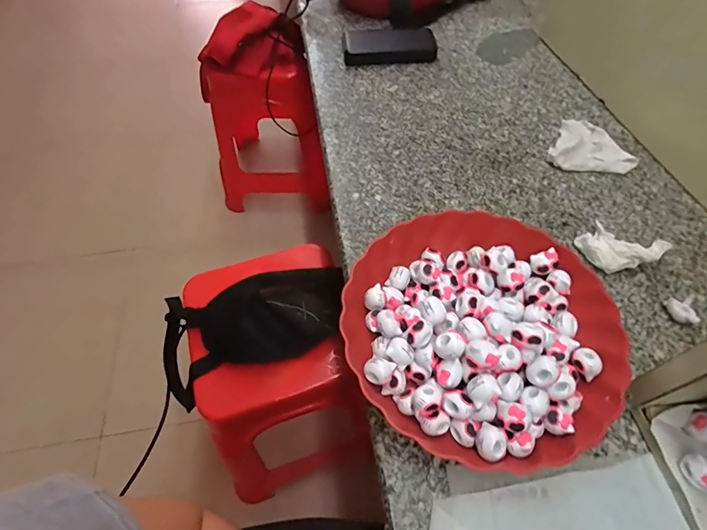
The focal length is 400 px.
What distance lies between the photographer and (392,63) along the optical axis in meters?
0.694

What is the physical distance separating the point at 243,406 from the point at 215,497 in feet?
1.647

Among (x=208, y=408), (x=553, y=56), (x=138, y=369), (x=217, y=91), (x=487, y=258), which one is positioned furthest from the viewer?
(x=138, y=369)

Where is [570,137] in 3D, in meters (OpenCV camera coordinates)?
(0.300, -0.176, 0.555)

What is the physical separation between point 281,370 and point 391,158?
38.7 centimetres

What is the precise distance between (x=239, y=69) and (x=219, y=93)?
0.125m

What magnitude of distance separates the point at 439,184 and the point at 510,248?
142 mm

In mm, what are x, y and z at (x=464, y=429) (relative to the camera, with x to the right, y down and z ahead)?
(90, 133, 326)

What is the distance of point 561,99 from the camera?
636mm

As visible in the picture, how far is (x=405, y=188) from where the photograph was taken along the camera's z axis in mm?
520

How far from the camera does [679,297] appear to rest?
423 millimetres

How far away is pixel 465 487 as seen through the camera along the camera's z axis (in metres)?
0.322

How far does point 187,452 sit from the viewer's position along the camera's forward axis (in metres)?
0.993

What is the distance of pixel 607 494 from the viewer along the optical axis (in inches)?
12.49

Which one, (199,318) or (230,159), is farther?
(230,159)

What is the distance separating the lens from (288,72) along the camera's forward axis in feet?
3.941

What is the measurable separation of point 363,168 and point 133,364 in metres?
1.548

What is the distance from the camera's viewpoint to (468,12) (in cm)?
81.8

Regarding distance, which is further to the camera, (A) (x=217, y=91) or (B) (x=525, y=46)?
(A) (x=217, y=91)

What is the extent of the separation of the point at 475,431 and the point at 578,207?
0.327 metres

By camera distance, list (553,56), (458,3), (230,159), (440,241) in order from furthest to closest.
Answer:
(230,159), (458,3), (553,56), (440,241)

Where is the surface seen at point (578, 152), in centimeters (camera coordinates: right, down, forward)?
(30.6, -15.2, 54.6)

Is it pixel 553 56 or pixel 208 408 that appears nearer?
pixel 208 408
